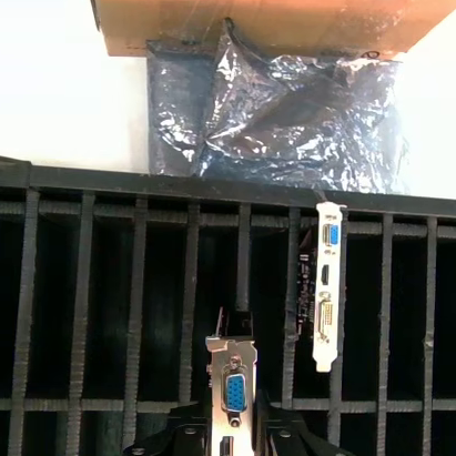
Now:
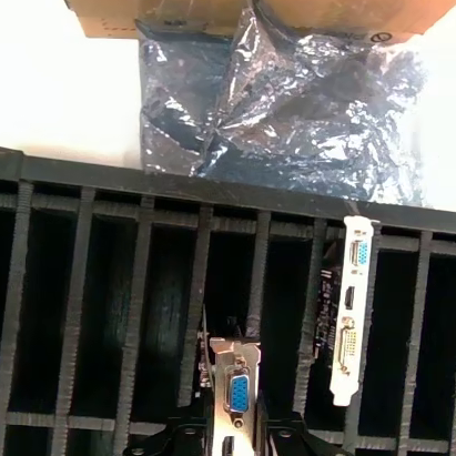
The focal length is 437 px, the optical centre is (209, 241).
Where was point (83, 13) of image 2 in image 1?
[111, 34]
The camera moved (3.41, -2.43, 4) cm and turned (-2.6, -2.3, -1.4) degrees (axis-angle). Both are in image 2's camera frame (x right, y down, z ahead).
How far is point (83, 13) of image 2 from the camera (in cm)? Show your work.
Same point in image 1: (111, 34)
Lens distortion: small
Corrected for the turn = (111, 34) rotated by (2.6, 2.3, 1.4) degrees = (133, 9)
Shift in x = 133 − 83 = 50 px
Pixels from centre = 133 − 209 = -76 px
Depth = (focal length × move right − pixels from centre × move ahead) / shift = (437 × 3.41 − (-76) × 4) / 50 = (1490.17 − (-304)) / 50 = 1794.17 / 50 = 35.9 cm
